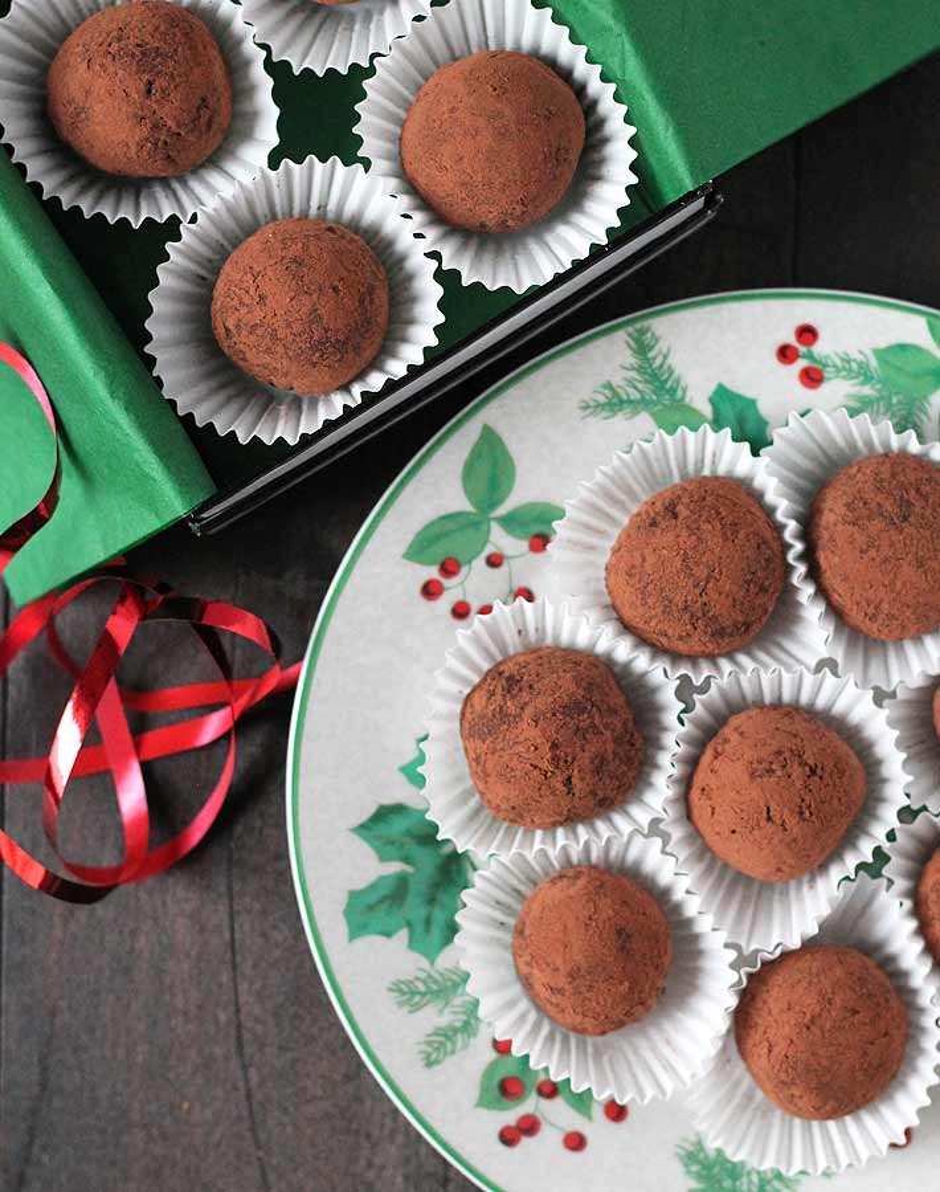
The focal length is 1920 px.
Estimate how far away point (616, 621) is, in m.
0.33
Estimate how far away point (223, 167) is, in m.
0.33
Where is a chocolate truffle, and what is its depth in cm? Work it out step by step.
Location: (493, 141)
Edges: (425, 201), (560, 78)
Span in the image = sqrt((560 - 425)**2 + (201 - 78)**2) = 183 px
Actual span ~ 3.0 cm
Distance from the camera = focal length * actual span / span in the image = 1920 * 3.0 / 183 = 31.5 cm
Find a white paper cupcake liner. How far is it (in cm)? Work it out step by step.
Location: (208, 256)
Edges: (166, 394), (396, 211)
Span in the image = sqrt((396 - 166)**2 + (394 - 211)**2) = 294 px
Actual span ~ 4.9 cm
Distance from the camera = focal length * actual span / span in the image = 1920 * 4.9 / 294 = 32.0 cm
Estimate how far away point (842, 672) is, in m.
0.33
